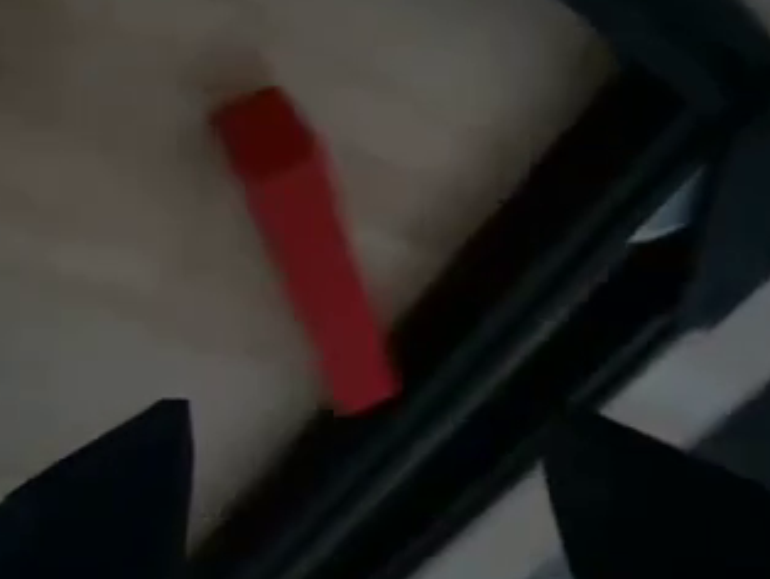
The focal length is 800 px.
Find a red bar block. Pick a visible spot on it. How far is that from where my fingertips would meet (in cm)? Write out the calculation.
Where the fingertips would meet: at (379, 432), depth ≈ 10.9 cm
Red bar block: at (270, 141), depth ≈ 14.8 cm
Ahead = object depth - fingertip depth = 14.8 - 10.9 = 3.9 cm
Right of the fingertips ≈ -1.6 cm
Down from the fingertips ≈ -4.7 cm
Straight-line distance = √(ahead² + right² + down²) = √(3.9² + (-1.6)² + (-4.7)²) = 6.3 cm
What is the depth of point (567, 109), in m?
0.175
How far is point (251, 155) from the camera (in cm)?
14.8
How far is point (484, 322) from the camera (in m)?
0.199
